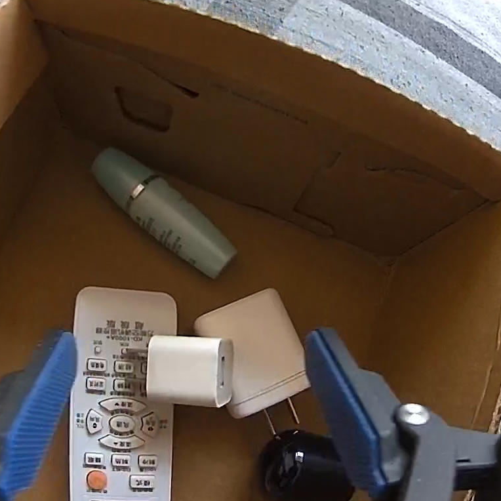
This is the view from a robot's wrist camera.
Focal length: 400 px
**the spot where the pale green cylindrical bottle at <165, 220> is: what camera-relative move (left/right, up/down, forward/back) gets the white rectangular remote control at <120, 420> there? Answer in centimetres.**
1.9 cm right / 8.9 cm up / 3.4 cm forward

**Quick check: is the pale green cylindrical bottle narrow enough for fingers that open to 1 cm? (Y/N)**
N

